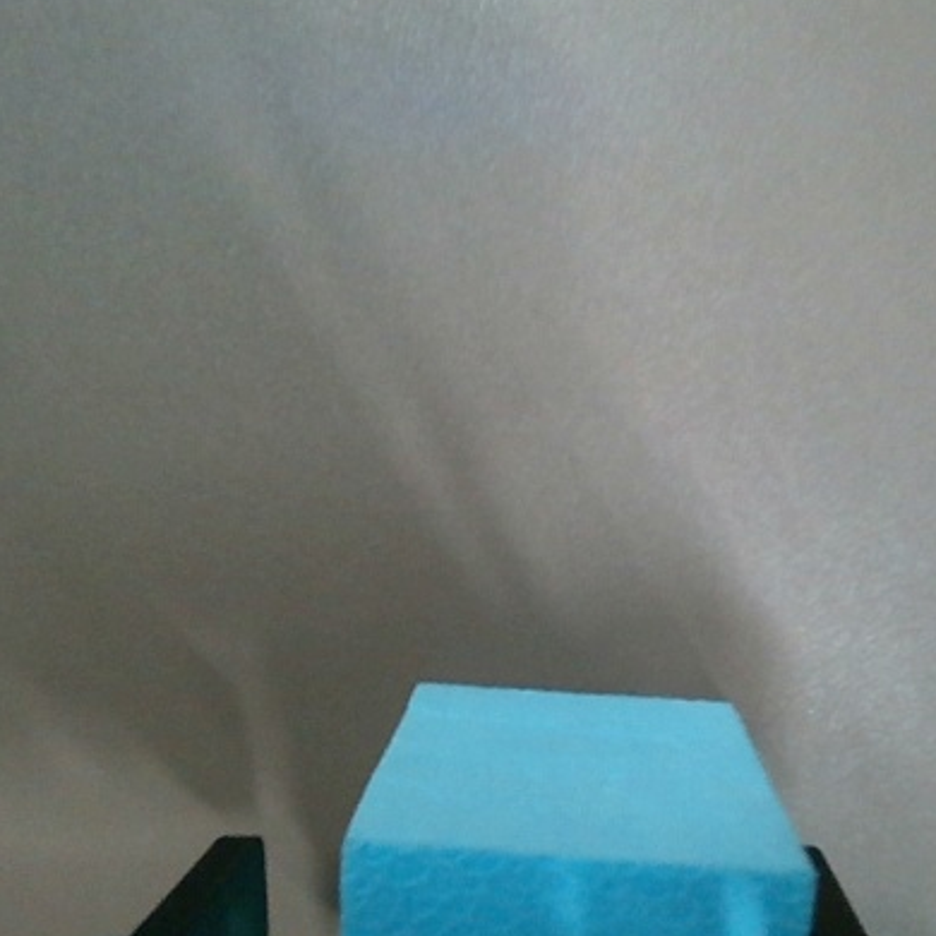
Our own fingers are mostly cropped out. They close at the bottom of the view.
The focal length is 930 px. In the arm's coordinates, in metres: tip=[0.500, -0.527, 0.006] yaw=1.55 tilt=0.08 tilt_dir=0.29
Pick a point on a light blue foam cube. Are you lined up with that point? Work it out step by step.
Light blue foam cube: pixel (560, 925)
Spot straight below the gripper: (520, 899)
Gap right in the image ~ 0.007 m
Gap up in the image ~ 0.026 m (as if seen from straight overhead; perspective puts the point's pixel below the landing spot)
Image right, in the arm's axes = (cos(yaw), sin(yaw)) = (cos(1.55), sin(1.55)) = (0.021, 1.000)
Image up, in the arm's axes = (-sin(yaw), cos(yaw)) = (-1.000, 0.021)
Move = gap right * image right + gap up * image up = 0.007 * (0.021, 1.000) + 0.026 * (-1.000, 0.021) = (-0.026, 0.008) m
Goal = tip + move = (0.500, -0.527) + (-0.026, 0.008) = (0.474, -0.519) m
Distance to move = sqrt((-0.026)**2 + 0.008**2) = 0.027 m
Lined up (within 0.02 m)? 0.027 >= 0.02, so no
